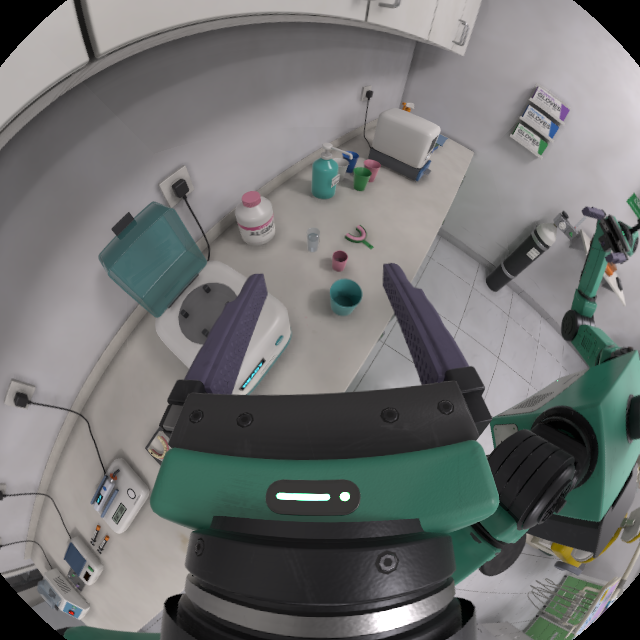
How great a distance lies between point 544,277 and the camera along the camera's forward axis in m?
1.467

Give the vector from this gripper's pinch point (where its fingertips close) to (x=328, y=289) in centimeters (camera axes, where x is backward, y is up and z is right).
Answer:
(-51.7, 5.7, 2.1)

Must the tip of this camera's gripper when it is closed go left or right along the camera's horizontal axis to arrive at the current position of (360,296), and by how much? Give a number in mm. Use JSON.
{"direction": "right", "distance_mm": 99}

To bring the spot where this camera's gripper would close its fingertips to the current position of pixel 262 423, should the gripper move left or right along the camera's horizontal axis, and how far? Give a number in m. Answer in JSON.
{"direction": "left", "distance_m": 0.017}

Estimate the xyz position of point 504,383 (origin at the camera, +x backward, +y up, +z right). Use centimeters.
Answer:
(-148.3, -49.0, 142.4)

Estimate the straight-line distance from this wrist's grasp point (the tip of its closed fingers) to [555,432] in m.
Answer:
0.315

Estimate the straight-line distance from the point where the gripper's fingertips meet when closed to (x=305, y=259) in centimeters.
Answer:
57.4

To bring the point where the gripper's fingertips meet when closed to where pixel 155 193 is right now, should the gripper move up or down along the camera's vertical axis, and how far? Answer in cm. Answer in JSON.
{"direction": "up", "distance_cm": 27.4}

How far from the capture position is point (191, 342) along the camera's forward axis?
1.457 feet

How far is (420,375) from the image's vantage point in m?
0.096

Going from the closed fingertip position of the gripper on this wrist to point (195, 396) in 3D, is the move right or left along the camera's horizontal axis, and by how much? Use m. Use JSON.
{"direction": "left", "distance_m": 0.040}

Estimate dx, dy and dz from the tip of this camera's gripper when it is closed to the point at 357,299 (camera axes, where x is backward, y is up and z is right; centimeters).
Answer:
(-46.7, 2.5, 9.5)

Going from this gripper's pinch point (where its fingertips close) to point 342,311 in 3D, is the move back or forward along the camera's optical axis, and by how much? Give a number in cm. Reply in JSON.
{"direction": "forward", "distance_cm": 45.0}

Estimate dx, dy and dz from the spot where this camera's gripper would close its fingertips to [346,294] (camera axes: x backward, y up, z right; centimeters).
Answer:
(-50.4, 4.2, 7.0)

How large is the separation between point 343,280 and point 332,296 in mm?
56

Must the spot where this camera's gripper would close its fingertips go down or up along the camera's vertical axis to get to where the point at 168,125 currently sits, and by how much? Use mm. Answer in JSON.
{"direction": "up", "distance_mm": 398}

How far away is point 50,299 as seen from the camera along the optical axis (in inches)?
11.94

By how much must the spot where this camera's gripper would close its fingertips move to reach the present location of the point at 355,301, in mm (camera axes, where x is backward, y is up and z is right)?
(-483, 21, 92)

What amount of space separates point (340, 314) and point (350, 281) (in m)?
0.091

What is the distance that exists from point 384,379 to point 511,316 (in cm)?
136.4
